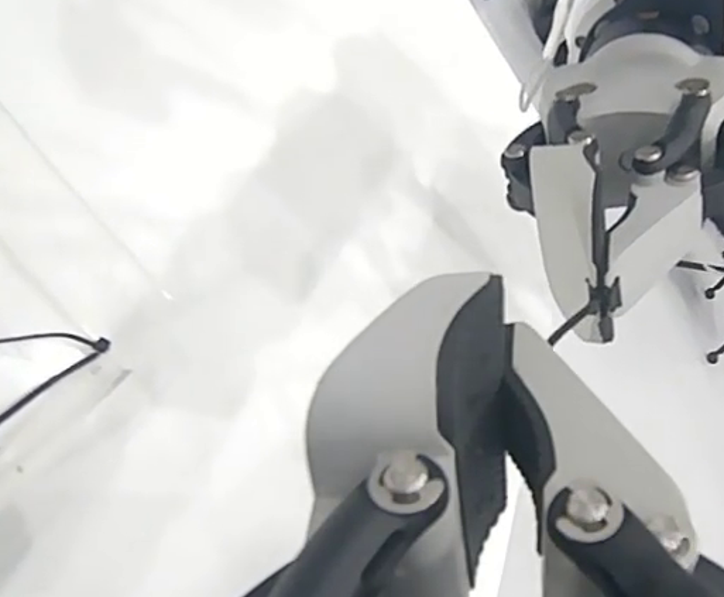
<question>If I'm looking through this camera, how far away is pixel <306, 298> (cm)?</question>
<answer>33.0 centimeters</answer>
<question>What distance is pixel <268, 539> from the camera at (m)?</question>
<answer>0.270 meters</answer>
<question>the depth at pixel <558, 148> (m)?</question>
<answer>0.211 meters</answer>
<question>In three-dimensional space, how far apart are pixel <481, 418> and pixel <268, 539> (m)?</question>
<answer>0.182 meters</answer>
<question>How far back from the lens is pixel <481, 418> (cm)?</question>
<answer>11.4 centimeters</answer>
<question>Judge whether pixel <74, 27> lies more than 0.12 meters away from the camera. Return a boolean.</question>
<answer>true</answer>
